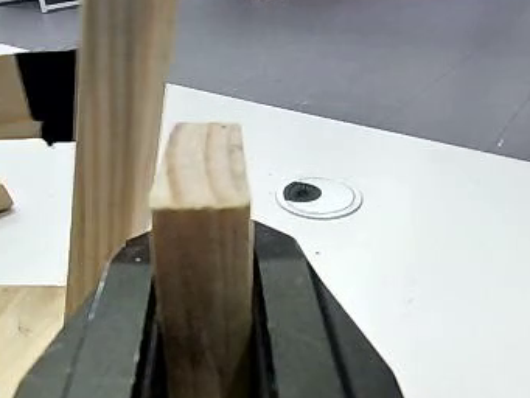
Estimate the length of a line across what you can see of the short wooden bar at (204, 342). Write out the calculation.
Actual size ≈ 1.2 cm
Edges: (163, 342), (249, 342)
Size in the image = 249 - 163 = 86 px
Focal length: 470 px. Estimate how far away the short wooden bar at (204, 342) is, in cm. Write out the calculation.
Distance from the camera = focal length × actual size / size in the image = 470 × 1.2 / 86 = 6.6 cm
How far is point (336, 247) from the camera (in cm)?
26.8
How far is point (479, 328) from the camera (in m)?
0.214
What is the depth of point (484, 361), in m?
0.199
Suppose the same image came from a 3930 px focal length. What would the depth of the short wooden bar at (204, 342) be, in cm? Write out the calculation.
Distance from the camera = focal length × actual size / size in the image = 3930 × 1.2 / 86 = 54.8 cm
